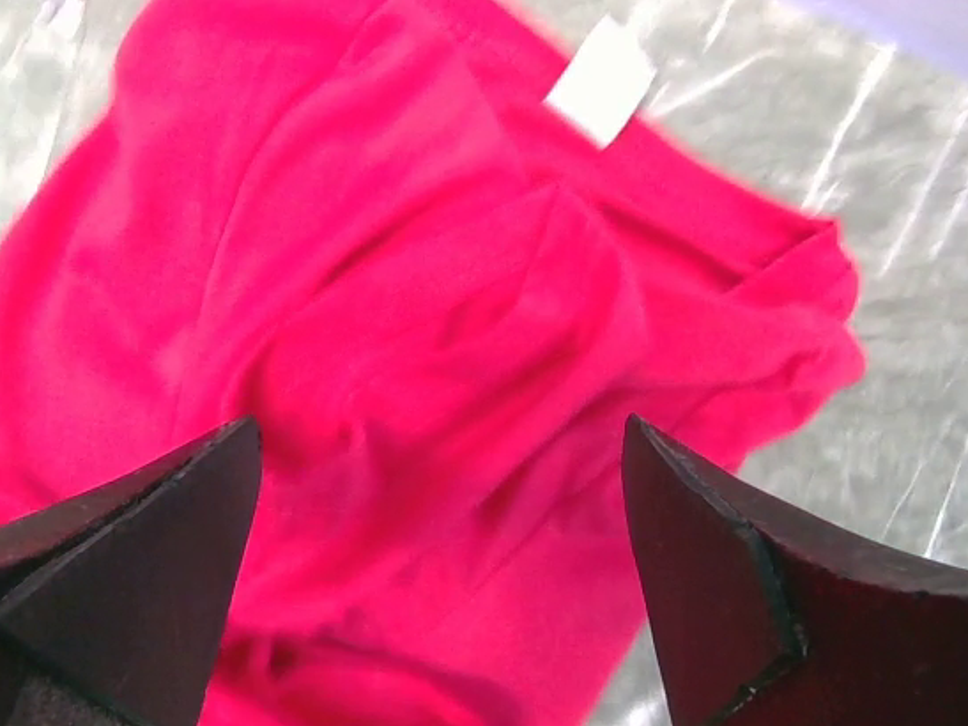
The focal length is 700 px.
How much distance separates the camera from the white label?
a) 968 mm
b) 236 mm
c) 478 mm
b
